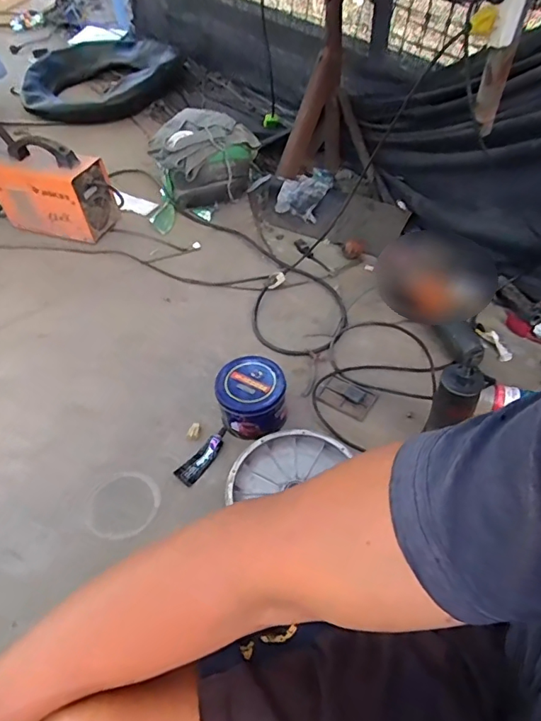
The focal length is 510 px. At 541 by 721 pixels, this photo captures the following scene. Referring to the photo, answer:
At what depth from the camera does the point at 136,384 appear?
1002mm

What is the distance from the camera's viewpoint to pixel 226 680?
33.7cm

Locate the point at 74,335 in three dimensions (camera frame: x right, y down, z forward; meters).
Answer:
(-0.420, -0.053, 1.086)

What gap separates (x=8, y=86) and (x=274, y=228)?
127.6cm

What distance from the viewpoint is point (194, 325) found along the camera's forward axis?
1.08m

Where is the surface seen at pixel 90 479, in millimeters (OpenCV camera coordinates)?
(-307, 204, 868)

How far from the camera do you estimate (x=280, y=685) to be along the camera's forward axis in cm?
34.4

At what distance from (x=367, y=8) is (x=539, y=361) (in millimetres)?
745

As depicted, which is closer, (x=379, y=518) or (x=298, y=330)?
(x=379, y=518)

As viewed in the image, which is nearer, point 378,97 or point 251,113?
point 378,97

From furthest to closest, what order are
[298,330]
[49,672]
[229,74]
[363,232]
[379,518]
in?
[229,74], [363,232], [298,330], [49,672], [379,518]

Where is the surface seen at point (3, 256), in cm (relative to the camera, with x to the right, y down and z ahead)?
(-66.8, -26.0, 126.6)

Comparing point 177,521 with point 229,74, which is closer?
point 177,521

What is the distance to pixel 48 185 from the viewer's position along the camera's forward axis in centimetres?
116.0

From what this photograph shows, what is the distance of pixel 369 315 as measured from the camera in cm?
103.8

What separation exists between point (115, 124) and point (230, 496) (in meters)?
1.38

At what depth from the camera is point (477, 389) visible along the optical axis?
69.7 centimetres

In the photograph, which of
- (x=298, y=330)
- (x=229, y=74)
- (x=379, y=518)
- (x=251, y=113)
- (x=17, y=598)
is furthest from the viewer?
(x=229, y=74)

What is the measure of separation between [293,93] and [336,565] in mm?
1362

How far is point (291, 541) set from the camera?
27.2 cm

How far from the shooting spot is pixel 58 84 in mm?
1690

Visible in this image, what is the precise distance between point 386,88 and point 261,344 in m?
0.59

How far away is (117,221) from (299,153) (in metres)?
0.49
